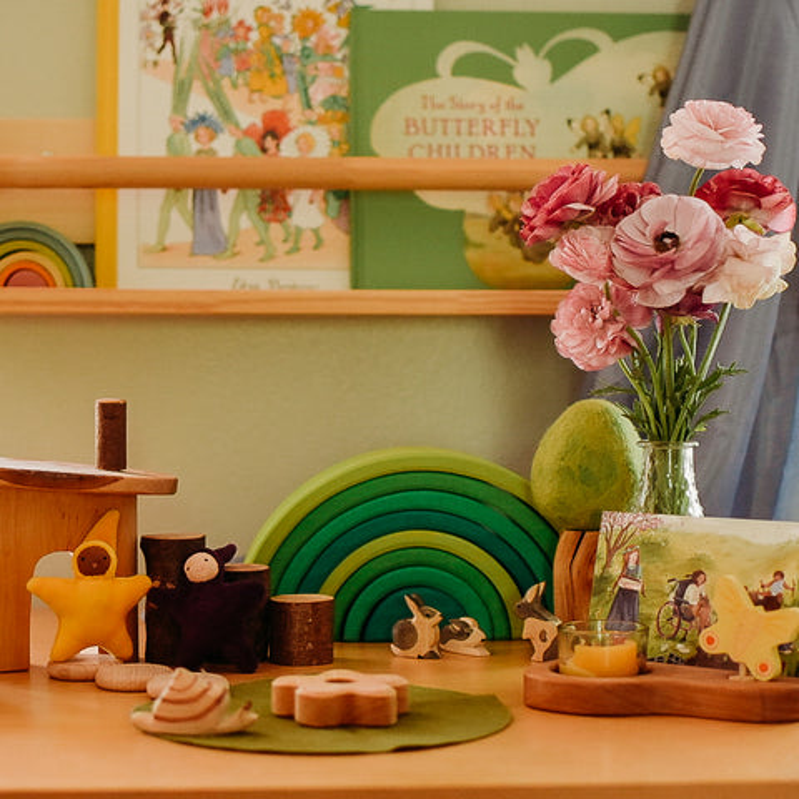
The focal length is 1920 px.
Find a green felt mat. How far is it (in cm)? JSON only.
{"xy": [406, 733], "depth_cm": 118.2}
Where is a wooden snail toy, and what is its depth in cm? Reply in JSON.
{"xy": [193, 708], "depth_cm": 117.5}
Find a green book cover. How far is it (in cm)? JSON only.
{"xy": [493, 120], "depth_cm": 163.6}
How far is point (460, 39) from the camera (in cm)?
163.4
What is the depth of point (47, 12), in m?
1.634
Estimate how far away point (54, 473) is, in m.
1.353
